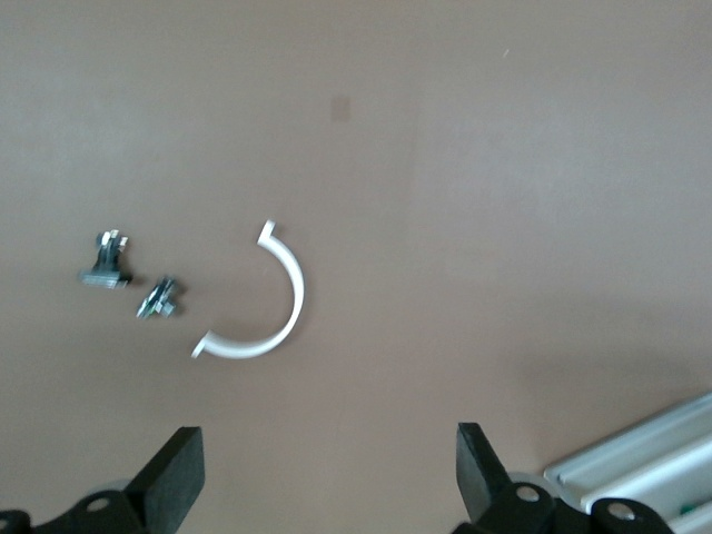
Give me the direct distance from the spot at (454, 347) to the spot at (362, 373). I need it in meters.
0.128 meters

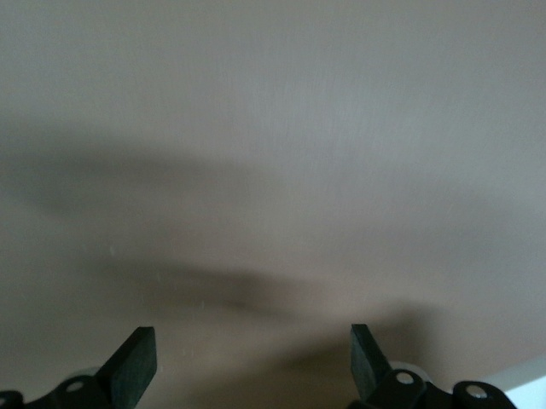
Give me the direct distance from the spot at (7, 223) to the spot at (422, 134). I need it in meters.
0.247 meters

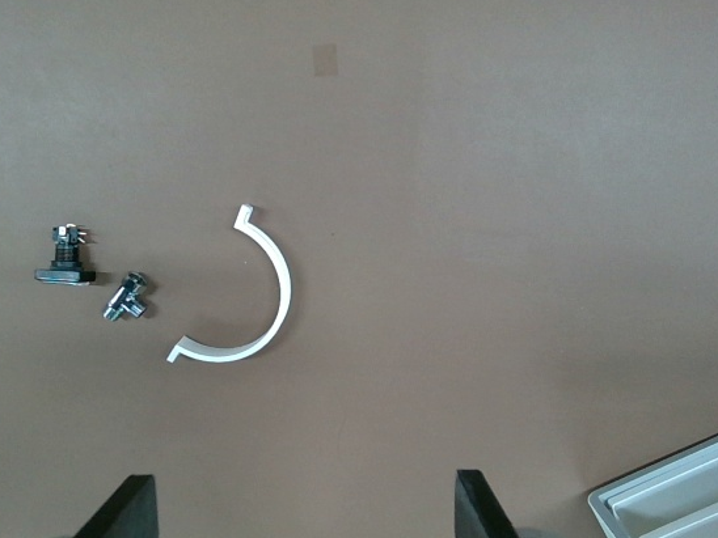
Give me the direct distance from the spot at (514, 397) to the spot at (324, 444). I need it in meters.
0.224 meters

